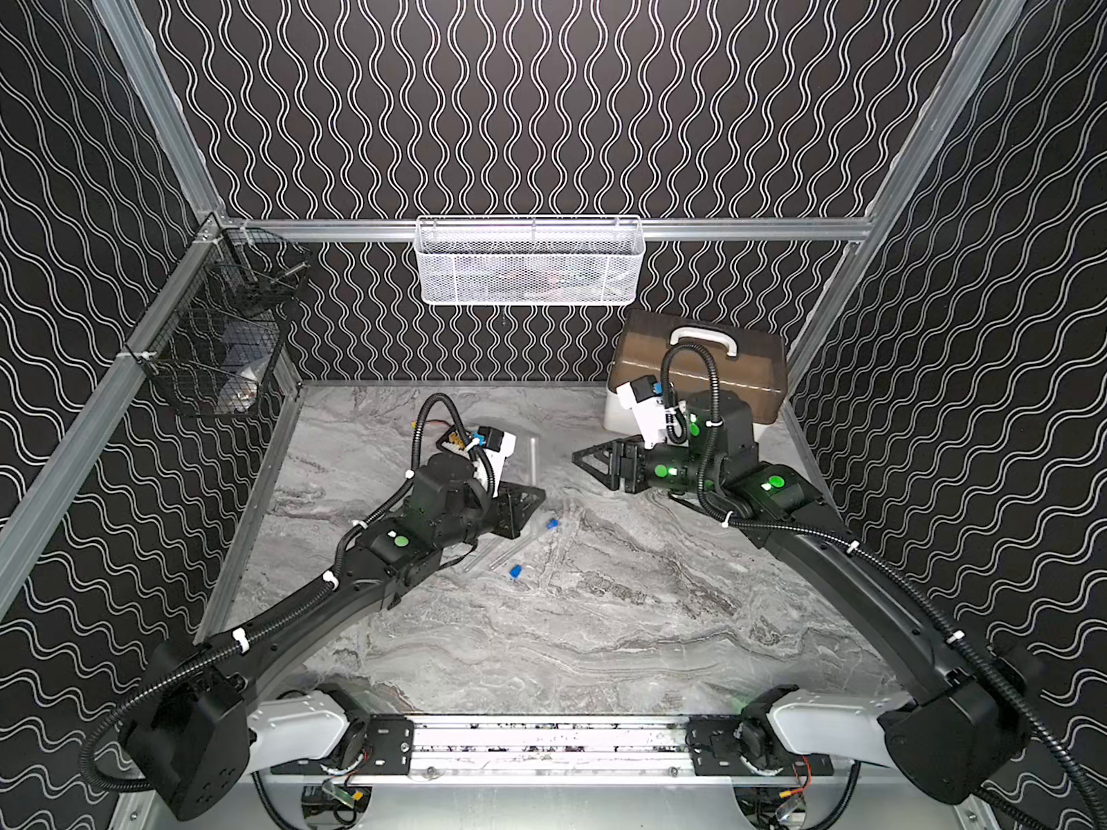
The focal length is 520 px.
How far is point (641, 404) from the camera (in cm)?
65.6
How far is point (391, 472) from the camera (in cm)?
108.0
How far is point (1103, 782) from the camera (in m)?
0.57
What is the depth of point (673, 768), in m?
0.74
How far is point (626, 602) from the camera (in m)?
0.91
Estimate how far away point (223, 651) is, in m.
0.44
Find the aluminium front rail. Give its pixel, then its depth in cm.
(442, 750), 77.2 cm
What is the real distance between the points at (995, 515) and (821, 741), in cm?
40.5
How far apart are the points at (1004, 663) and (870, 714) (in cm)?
14.3
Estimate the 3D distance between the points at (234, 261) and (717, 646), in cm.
109.8
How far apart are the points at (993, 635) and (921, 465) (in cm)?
25.9
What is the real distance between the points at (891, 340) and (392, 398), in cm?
99.3
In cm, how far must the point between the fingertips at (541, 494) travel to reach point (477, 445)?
15.1
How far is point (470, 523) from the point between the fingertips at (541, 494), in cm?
15.2
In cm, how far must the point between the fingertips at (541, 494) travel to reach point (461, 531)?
16.5
